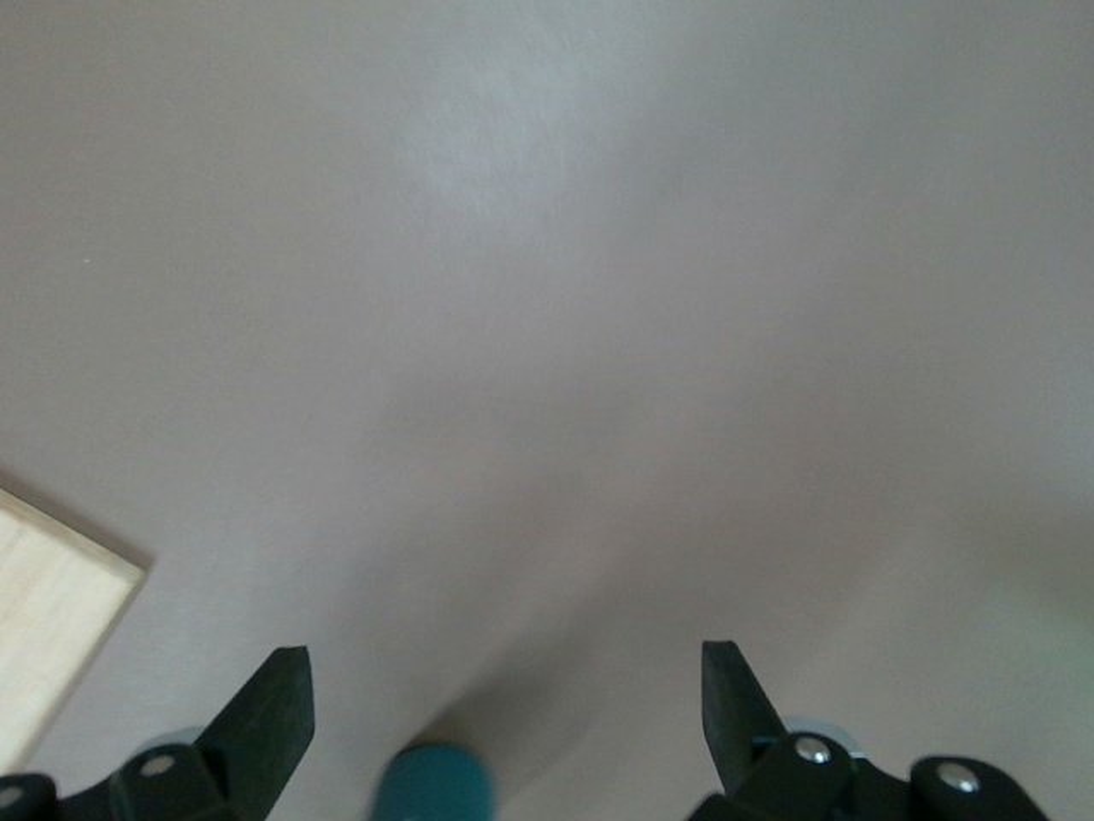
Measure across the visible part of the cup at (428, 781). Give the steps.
Actual span ≈ 6.6 cm
Endpoints: (380, 781), (491, 781)
Apparent span = 491 − 380 = 111 px
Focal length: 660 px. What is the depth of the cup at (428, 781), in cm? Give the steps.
Depth = focal length × actual span ÷ apparent span = 660 × 6.6 ÷ 111 = 39.2 cm
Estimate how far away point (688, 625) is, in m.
0.411
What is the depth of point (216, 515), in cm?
37.0
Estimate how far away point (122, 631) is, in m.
0.375
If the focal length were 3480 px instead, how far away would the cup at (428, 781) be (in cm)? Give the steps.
Depth = focal length × actual span ÷ apparent span = 3480 × 6.6 ÷ 111 = 206.9 cm
